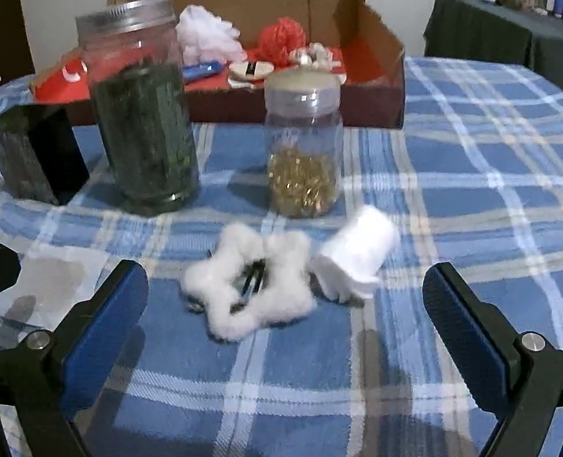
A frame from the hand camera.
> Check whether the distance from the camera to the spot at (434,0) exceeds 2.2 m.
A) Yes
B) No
B)
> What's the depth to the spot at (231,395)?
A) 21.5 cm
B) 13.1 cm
B)
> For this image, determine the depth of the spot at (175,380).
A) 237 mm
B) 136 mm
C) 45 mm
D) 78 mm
B)
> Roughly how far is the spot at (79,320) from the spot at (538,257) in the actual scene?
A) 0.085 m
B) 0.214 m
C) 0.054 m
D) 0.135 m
B)
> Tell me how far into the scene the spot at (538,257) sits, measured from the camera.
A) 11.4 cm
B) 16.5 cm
B)
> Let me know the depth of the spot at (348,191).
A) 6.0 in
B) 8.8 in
B)
